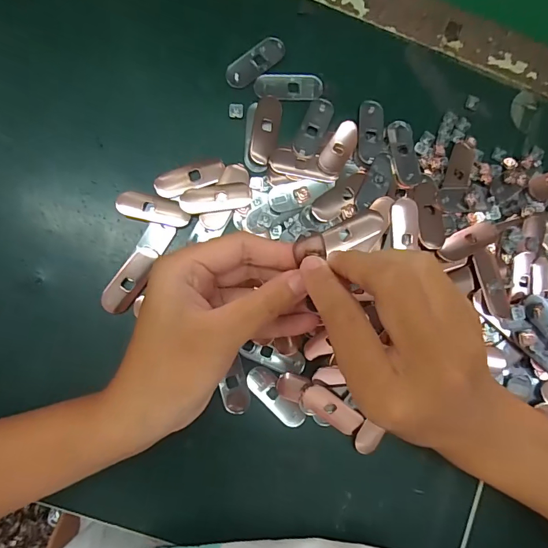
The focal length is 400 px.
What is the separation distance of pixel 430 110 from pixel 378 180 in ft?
0.245

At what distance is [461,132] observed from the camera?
1.006 feet

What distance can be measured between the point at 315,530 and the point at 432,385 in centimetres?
17.6

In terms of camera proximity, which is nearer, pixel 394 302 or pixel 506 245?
pixel 394 302

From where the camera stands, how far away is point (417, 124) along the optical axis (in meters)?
0.303

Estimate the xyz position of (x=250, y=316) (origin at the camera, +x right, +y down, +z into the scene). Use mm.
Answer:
(-12, 21, 200)

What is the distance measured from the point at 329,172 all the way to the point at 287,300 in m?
0.123

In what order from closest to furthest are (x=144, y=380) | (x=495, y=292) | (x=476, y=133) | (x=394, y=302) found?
(x=394, y=302), (x=144, y=380), (x=495, y=292), (x=476, y=133)

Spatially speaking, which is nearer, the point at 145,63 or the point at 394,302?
the point at 394,302

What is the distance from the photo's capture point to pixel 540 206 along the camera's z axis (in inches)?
11.88

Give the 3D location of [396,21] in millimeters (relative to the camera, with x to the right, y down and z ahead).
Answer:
(94, -195, 311)

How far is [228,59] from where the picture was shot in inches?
11.63

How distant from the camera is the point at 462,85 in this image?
12.24 inches

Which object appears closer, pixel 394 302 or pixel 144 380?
pixel 394 302

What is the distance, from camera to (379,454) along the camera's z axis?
0.931ft

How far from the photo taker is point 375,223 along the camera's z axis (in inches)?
11.01

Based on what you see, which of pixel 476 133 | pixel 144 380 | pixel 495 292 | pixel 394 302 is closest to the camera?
pixel 394 302

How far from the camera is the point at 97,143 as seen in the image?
28.4cm

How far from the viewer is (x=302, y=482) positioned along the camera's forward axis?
0.279 meters

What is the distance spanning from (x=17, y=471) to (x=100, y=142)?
0.209m

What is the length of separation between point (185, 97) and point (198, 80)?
0.016 m

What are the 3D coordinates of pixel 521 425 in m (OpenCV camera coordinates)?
(0.134, 0.082, 0.217)

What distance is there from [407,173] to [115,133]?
0.693 ft
